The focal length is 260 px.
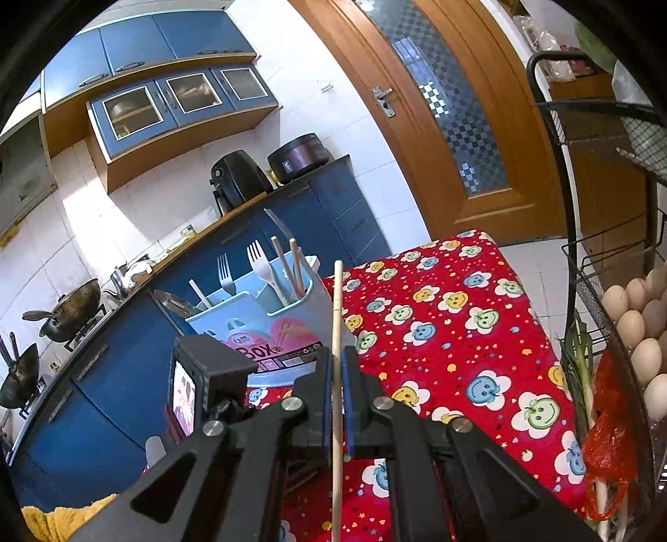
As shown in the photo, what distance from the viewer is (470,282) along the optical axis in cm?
30.0

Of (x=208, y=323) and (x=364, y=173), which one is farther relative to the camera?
(x=364, y=173)

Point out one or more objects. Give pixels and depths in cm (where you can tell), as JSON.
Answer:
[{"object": "blue cabinets", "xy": [83, 416]}, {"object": "white wall tiles", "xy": [99, 217]}, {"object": "wooden door", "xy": [455, 125], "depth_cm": 96.0}]

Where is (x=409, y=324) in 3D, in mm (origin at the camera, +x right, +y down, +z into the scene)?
(93, 43, 306)

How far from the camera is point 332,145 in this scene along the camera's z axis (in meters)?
1.380

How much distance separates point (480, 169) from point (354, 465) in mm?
1359

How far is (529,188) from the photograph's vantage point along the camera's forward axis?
36.81 inches

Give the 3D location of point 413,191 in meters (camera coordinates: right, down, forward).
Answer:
(0.442, -0.551, 1.304)

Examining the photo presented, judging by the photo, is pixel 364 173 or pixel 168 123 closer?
pixel 168 123

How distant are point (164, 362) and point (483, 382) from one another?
2.602 ft

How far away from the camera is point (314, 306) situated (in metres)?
0.271

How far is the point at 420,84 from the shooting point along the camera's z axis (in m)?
0.895

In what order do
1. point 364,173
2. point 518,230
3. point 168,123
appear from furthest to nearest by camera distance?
1. point 364,173
2. point 518,230
3. point 168,123

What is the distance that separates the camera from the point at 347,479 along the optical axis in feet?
0.561

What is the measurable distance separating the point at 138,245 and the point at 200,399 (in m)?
1.258

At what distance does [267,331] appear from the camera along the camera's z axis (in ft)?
0.915

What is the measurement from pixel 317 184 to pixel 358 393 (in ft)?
4.107

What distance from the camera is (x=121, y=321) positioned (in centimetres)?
54.2
